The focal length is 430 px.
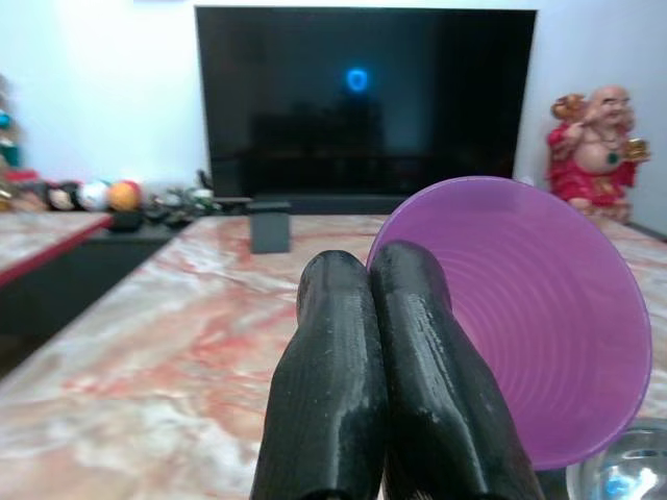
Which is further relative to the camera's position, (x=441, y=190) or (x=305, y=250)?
(x=305, y=250)

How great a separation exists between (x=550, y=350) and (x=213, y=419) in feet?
0.94

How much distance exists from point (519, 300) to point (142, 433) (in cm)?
30.5

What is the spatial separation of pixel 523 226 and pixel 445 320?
73 millimetres

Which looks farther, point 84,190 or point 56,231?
point 84,190

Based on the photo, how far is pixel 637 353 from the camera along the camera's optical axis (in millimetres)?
107

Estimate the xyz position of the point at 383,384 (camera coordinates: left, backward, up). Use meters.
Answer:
(-0.007, -0.061, -0.019)

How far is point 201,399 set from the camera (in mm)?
360

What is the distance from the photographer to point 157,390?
0.37 meters

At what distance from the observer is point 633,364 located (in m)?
0.11

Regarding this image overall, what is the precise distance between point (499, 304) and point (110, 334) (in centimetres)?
44.8

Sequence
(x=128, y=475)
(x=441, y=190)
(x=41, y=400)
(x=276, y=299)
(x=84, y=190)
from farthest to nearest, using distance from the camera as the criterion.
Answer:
(x=84, y=190) → (x=276, y=299) → (x=41, y=400) → (x=128, y=475) → (x=441, y=190)

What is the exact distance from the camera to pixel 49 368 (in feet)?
1.33

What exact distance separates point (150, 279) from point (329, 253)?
1.892 feet

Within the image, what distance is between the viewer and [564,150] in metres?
1.41

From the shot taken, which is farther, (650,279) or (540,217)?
(650,279)

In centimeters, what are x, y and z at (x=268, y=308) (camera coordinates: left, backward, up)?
(8.4, -51.9, -7.0)

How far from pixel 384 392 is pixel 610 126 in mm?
1674

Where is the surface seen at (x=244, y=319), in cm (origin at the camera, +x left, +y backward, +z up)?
(10.8, -49.3, -7.9)

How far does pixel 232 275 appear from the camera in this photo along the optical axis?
2.048ft

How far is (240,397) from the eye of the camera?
1.188 feet

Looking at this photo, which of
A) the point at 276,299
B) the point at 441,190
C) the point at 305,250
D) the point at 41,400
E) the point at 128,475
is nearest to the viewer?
the point at 441,190

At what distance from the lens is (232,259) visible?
689mm
